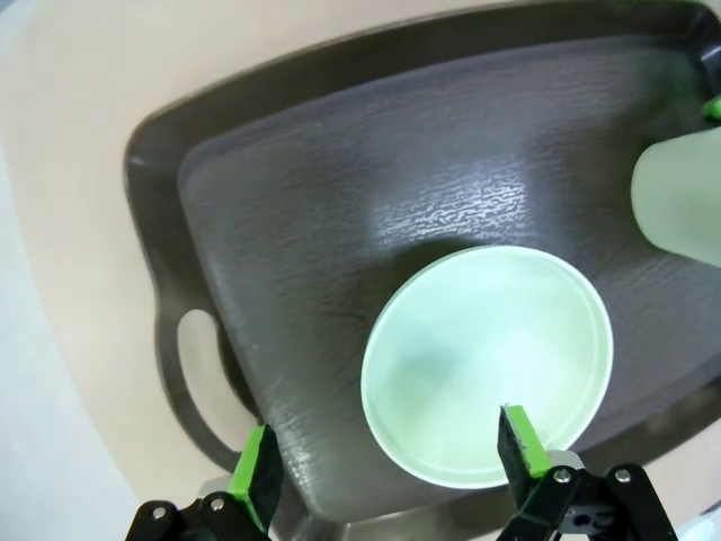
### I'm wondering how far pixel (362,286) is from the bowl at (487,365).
3.0 in

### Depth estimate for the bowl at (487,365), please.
7.9 in

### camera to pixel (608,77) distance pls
7.6 in

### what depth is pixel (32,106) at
7.1 in

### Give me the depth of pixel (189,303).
8.1 in

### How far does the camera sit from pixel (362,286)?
8.2 in

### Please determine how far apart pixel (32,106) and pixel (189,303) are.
6.5 in

